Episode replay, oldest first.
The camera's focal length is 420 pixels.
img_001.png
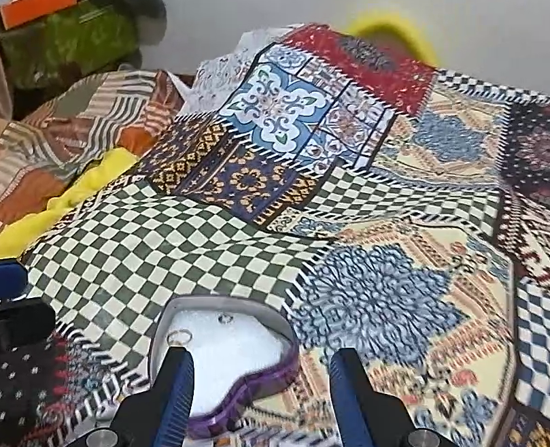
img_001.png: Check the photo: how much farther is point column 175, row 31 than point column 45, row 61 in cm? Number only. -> 23.1
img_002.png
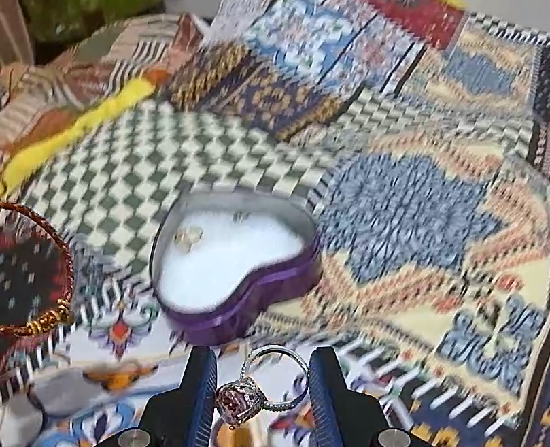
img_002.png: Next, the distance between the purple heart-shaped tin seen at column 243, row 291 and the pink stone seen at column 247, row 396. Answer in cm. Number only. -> 9.5
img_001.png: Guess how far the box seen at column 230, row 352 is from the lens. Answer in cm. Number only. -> 26.5
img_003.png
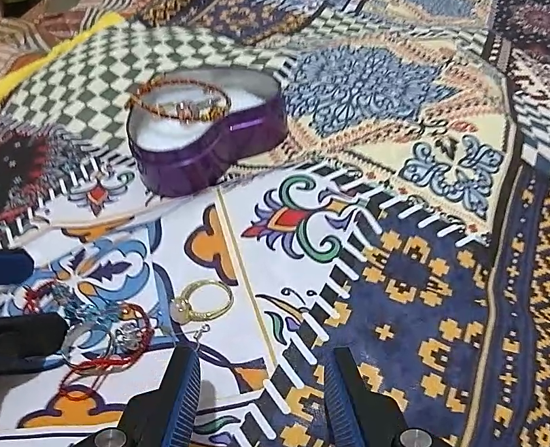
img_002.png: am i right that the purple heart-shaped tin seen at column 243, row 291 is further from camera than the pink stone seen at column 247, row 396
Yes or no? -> Yes
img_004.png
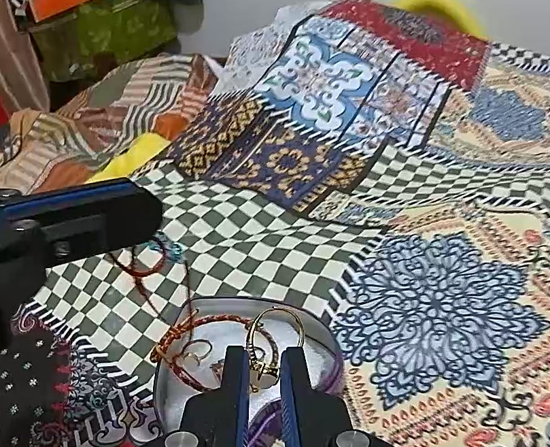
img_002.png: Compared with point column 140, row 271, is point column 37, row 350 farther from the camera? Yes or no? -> No
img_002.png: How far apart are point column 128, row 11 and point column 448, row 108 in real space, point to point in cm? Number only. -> 142.9
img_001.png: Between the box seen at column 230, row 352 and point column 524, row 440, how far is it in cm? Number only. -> 20.4
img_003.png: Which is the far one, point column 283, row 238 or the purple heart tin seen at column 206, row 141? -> purple heart tin seen at column 206, row 141
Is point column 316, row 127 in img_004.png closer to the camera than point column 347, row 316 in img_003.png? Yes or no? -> No
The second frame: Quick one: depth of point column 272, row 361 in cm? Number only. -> 18.6
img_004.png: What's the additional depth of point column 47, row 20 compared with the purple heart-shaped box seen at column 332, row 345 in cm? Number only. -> 103.6
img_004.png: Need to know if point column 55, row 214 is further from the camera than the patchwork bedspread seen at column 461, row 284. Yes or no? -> No
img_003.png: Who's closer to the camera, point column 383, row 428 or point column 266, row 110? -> point column 383, row 428
